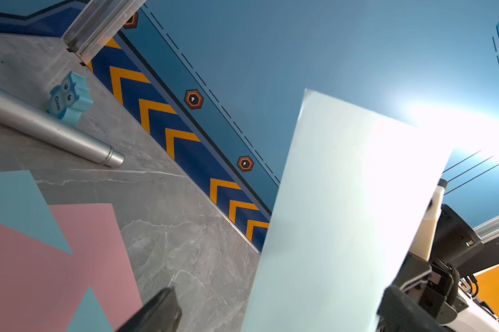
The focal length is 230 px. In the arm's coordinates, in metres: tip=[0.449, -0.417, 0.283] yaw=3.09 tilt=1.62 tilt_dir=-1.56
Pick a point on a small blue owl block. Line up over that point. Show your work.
Small blue owl block: at (69, 97)
Where the gripper would land: below the picture
Gap right in the picture ≈ -0.217 m
Gap up in the picture ≈ 0.258 m
Picture right, in the arm's axes = (cos(yaw), sin(yaw)) = (cos(3.09), sin(3.09)) = (-0.999, 0.052)
Picture up, in the arm's axes = (-sin(yaw), cos(yaw)) = (-0.052, -0.999)
Move = gap right × picture right + gap up × picture up = -0.217 × (-0.999, 0.052) + 0.258 × (-0.052, -0.999) = (0.203, -0.269) m
Target = tip + move = (0.449, -0.417) + (0.203, -0.269) = (0.652, -0.686) m
Length of the move = √(0.203² + (-0.269)²) = 0.337 m
Lined up already (within 0.02 m)? 0.337 ≥ 0.02, so no
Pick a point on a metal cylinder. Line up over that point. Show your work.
Metal cylinder: at (36, 124)
Where the gripper would land: below the picture
Gap right in the picture ≈ -0.203 m
Gap up in the picture ≈ 0.215 m
Picture right, in the arm's axes = (cos(yaw), sin(yaw)) = (cos(3.09), sin(3.09)) = (-0.999, 0.052)
Picture up, in the arm's axes = (-sin(yaw), cos(yaw)) = (-0.052, -0.999)
Move = gap right × picture right + gap up × picture up = -0.203 × (-0.999, 0.052) + 0.215 × (-0.052, -0.999) = (0.192, -0.225) m
Target = tip + move = (0.449, -0.417) + (0.192, -0.225) = (0.641, -0.642) m
Length of the move = √(0.192² + (-0.225)²) = 0.296 m
Lined up already (within 0.02 m)? 0.296 ≥ 0.02, so no
